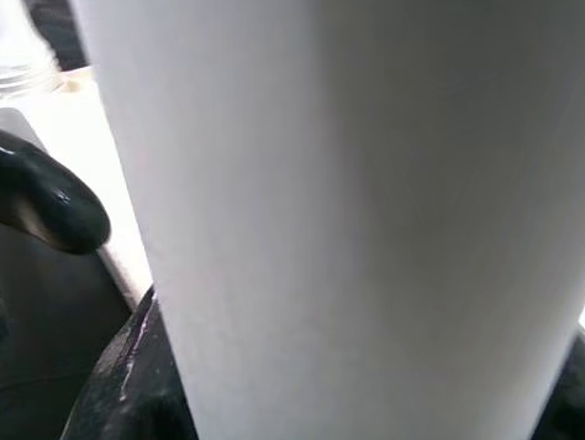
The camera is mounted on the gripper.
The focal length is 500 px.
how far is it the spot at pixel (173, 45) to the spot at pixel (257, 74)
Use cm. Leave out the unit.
0.9
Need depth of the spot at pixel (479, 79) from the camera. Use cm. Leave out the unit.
4.3
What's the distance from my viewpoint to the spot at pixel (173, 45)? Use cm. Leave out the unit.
4.7
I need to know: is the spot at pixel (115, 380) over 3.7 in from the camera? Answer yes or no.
no
